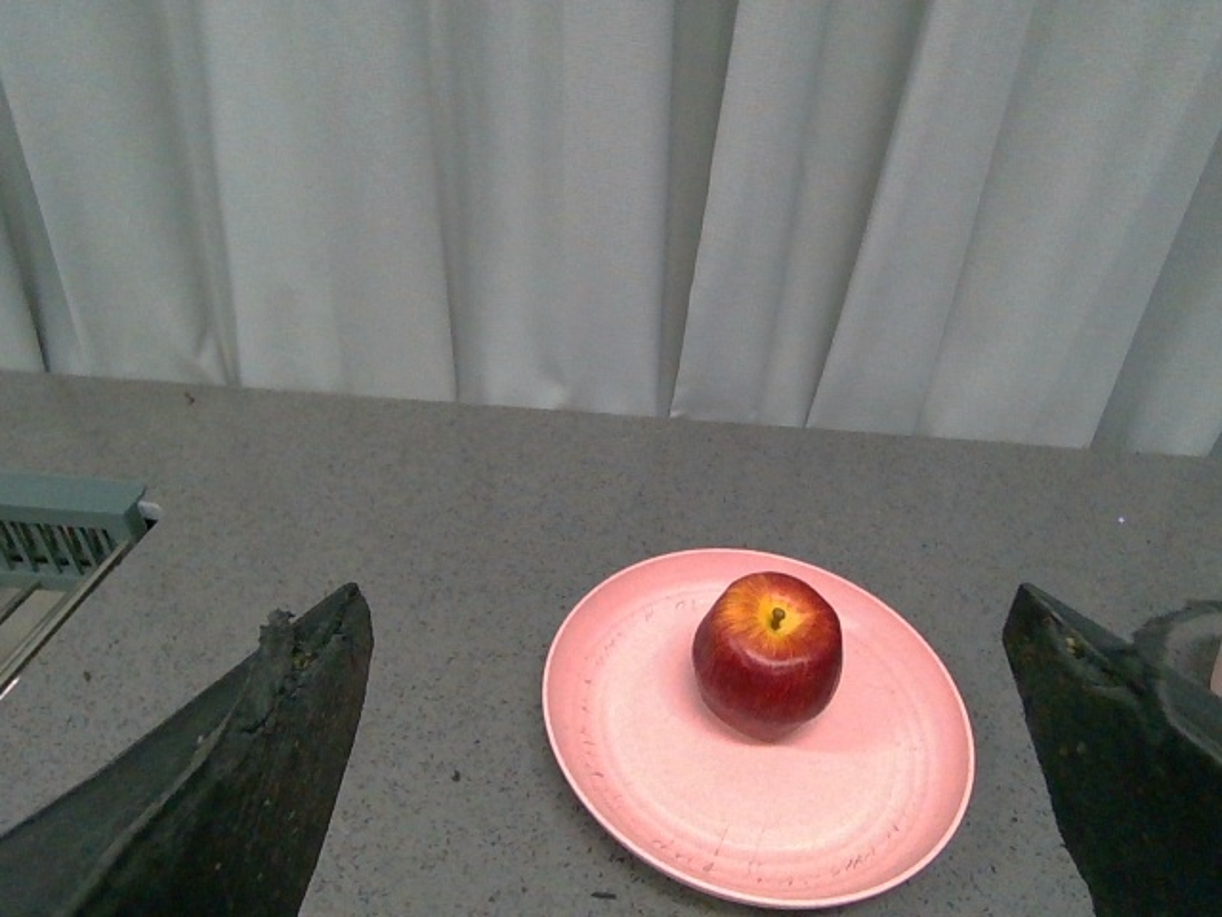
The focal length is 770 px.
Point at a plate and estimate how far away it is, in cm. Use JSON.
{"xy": [650, 767], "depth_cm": 39.5}
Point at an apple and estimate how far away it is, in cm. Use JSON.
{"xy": [766, 654], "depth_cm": 37.9}
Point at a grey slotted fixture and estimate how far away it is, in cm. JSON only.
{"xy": [67, 524], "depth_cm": 57.2}
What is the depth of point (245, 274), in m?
0.674
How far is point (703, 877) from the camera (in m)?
0.338
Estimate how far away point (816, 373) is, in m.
0.689
